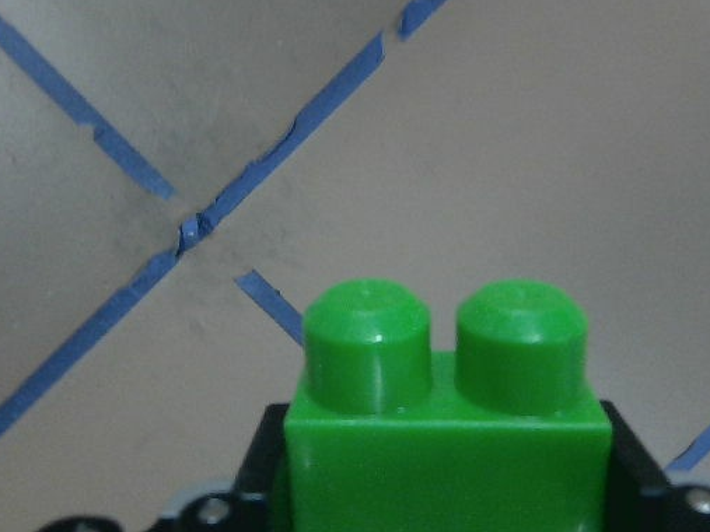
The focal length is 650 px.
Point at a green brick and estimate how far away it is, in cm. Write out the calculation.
Location: (485, 437)
Edges: (291, 407), (600, 407)
Span in the image = 600 - 291 = 309 px
Physical span ≈ 6.4 cm
Depth = focal length · physical span / span in the image = 650 · 6.4 / 309 = 13.5 cm
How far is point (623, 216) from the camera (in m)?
0.290
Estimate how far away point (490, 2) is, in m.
0.276
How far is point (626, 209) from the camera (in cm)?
29.0
